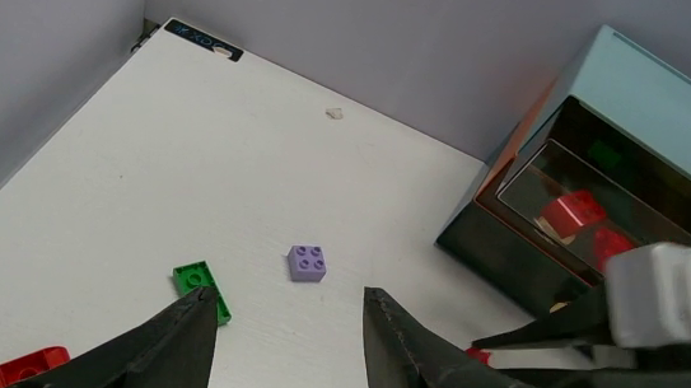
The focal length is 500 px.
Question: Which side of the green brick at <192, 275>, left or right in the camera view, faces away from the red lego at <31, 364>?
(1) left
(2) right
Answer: 2

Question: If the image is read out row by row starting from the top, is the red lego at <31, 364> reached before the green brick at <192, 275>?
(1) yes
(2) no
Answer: 2

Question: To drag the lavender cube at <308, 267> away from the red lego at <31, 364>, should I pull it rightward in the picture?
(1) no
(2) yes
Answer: 2

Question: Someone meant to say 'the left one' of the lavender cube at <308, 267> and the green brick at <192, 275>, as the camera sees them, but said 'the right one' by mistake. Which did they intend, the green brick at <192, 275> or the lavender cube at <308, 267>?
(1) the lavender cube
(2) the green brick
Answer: 2

